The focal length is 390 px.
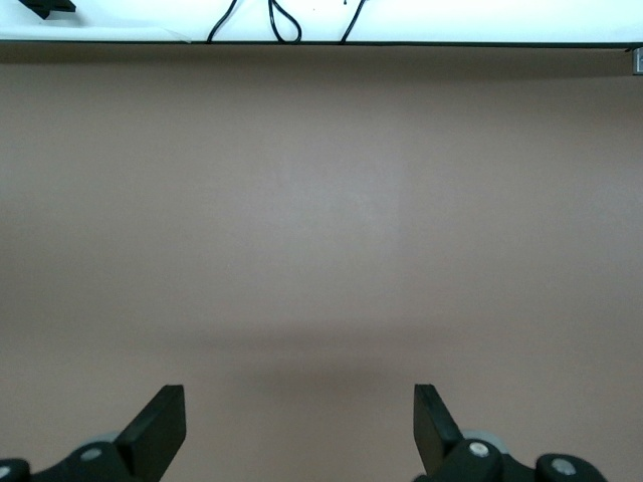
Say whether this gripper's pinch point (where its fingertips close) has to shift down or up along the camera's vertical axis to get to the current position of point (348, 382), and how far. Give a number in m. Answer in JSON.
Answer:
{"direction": "down", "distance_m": 0.157}

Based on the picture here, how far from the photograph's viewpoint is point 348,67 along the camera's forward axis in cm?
63.9

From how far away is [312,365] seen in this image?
624 millimetres

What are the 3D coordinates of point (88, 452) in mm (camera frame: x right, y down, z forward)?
(-63, 56, 104)

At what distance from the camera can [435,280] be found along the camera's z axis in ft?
2.068

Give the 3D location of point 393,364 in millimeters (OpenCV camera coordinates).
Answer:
(110, 191, 625)

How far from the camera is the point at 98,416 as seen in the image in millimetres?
619

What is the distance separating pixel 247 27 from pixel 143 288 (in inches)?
18.27

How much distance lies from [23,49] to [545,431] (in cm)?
105.3

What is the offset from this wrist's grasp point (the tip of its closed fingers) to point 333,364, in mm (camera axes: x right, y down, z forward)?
(24, 128, 460)

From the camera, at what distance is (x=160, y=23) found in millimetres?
642

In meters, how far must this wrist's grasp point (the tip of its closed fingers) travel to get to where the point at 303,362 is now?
0.477

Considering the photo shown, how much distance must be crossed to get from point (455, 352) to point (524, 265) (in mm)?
182

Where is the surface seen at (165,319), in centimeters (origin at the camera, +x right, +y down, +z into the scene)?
(-25.6, 12.0, 62.4)

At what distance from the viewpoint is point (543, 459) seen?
3.89 inches

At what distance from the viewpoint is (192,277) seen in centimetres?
62.6

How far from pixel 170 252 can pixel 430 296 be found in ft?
1.399

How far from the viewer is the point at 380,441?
62.2 cm

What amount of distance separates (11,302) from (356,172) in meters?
0.594

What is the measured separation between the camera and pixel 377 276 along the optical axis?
0.629m

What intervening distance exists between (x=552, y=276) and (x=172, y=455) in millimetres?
653

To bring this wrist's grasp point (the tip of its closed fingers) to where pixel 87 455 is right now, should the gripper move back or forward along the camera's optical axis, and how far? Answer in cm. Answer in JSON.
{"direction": "back", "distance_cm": 6.2}
